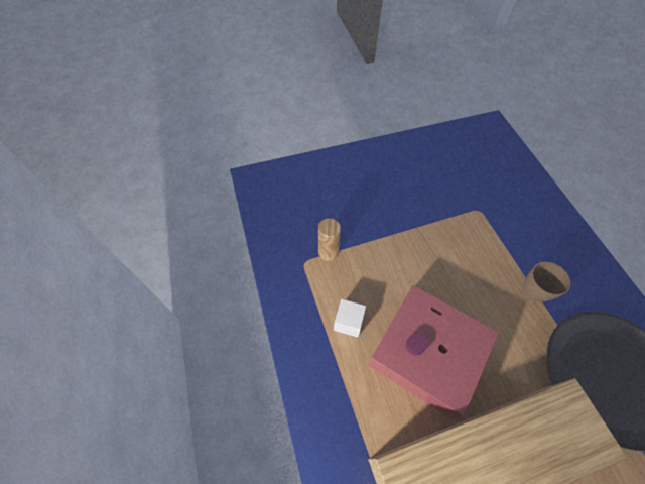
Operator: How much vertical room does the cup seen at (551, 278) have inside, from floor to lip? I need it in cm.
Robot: 4.7
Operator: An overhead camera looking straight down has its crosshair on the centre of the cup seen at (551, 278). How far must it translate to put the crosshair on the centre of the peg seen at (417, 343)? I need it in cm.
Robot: 22.6
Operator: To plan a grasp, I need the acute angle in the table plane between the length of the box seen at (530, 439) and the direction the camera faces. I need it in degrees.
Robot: 71
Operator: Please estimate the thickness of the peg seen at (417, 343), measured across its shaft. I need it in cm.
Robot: 2.6
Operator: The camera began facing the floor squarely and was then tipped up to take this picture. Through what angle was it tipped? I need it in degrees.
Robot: 30
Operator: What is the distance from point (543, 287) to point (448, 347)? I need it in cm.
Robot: 20.8
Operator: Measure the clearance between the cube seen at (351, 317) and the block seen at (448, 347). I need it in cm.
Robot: 3.1
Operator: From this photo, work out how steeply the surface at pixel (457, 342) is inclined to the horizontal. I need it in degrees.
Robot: 0
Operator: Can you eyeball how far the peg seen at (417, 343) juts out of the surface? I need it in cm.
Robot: 1.2
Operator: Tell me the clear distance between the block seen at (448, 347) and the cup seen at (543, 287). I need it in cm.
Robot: 9.3
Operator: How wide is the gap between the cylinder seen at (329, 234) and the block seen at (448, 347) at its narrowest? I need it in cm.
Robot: 12.5
